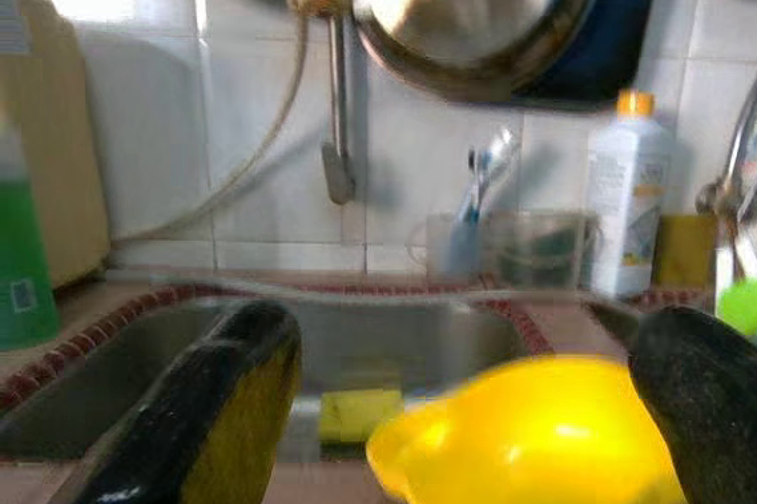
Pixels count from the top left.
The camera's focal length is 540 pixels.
Q: Reading the photo as a north-up map, which of the yellow sponge at (353,412) or the white bottle at (631,153) would you reach first when walking in from its northern edge?
a. the yellow sponge b. the white bottle
A: b.
Q: Should a rope on the yellow bowl at (536,479) be pulled leftwards to centre it in the frame?
a. no b. yes
A: b.
Q: After rotating the image a quarter turn to the left, would the yellow sponge at (353,412) sit above or below the white bottle at (631,153)?
a. below b. above
A: a.
Q: Turned a quarter turn counterclockwise, would the yellow sponge at (353,412) sit above the yellow cap at (633,103) in the picture?
a. yes b. no
A: b.
